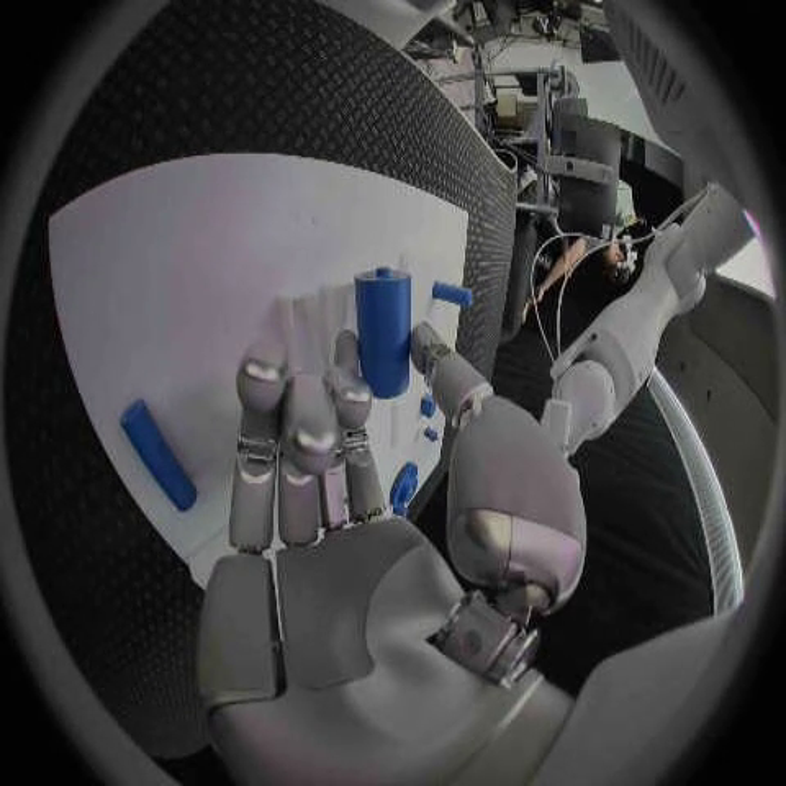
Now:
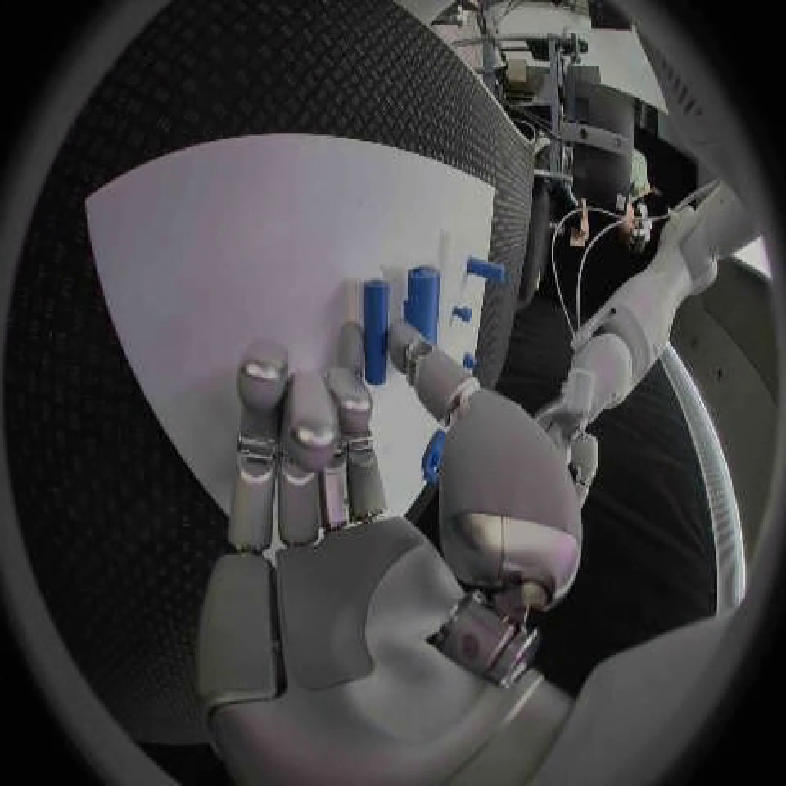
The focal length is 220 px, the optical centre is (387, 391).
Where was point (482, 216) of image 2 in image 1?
[455, 242]
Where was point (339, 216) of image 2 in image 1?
[281, 235]
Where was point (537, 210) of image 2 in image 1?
[524, 243]
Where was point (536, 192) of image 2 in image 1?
[522, 225]
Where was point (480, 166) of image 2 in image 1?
[454, 190]
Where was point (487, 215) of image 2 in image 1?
[460, 240]
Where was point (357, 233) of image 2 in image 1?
[301, 252]
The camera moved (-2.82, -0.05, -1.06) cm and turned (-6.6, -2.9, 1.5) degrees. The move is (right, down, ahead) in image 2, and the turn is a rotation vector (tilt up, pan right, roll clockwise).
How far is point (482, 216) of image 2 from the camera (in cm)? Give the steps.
In image 1: (455, 242)
Lens distortion: too large to triangulate
Estimated depth ≈ 23.5 cm
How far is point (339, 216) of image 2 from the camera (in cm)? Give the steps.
In image 1: (281, 235)
Lens distortion: too large to triangulate
Estimated depth ≈ 10.5 cm
